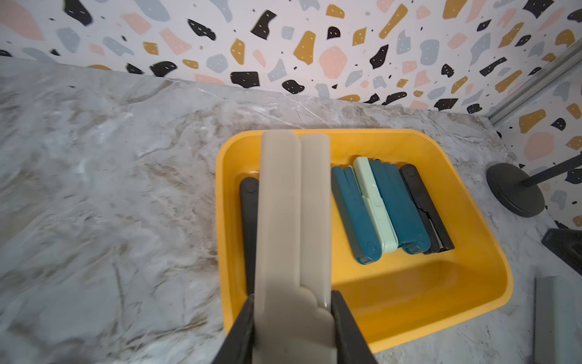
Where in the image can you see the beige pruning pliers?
(292, 220)

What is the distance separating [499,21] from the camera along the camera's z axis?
1.174ft

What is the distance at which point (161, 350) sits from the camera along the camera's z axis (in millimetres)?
208

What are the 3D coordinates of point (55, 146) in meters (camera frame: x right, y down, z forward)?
(-0.314, -0.055, 0.275)

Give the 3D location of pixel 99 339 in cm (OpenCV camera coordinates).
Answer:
(-18.8, 14.0, 20.3)

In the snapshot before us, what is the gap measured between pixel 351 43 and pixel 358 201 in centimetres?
27.5

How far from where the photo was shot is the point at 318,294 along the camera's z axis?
0.07 meters

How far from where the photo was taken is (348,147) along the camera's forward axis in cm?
31.7

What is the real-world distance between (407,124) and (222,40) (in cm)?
39.7

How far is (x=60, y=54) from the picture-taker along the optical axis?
1.094 ft

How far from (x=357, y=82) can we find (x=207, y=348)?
492mm

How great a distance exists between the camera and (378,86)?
451mm

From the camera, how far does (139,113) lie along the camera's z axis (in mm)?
322

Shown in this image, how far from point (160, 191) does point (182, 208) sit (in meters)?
0.04

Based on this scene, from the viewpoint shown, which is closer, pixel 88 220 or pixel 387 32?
pixel 88 220

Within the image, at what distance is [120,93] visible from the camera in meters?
0.33

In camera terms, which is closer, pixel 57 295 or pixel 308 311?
pixel 308 311

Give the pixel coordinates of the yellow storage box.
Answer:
(378, 136)

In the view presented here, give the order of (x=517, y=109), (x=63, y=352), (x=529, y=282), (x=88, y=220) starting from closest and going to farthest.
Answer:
(x=63, y=352), (x=88, y=220), (x=529, y=282), (x=517, y=109)
